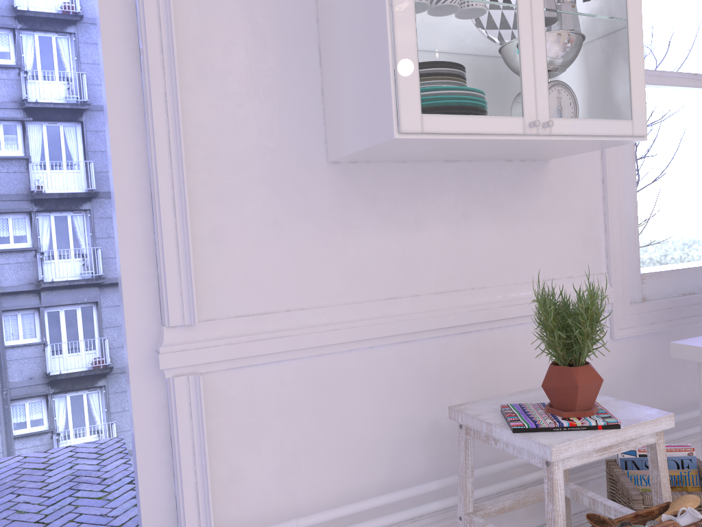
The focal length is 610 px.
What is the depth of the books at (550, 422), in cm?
150.5
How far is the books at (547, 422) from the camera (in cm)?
150.5
